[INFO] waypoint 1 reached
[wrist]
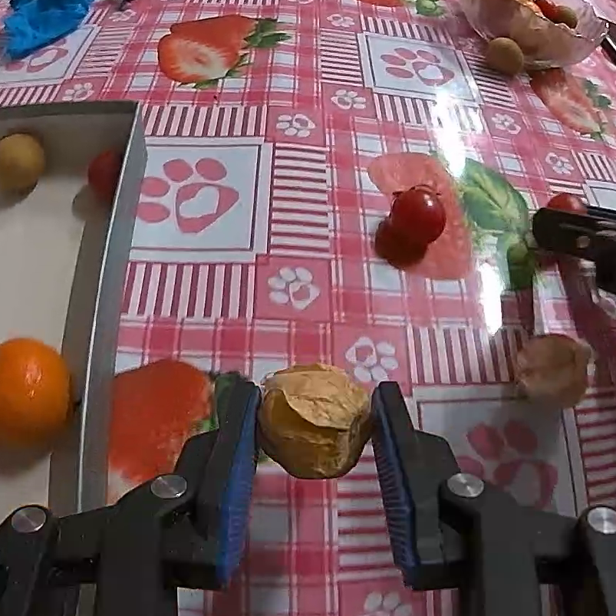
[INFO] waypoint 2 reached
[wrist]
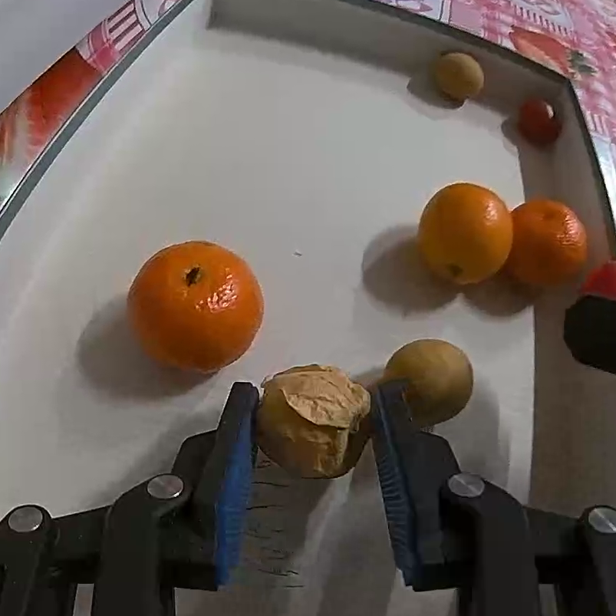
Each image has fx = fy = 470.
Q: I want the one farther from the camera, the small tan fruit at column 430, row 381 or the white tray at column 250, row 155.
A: The white tray
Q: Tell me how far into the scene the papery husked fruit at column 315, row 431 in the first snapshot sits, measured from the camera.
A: 0.103 metres
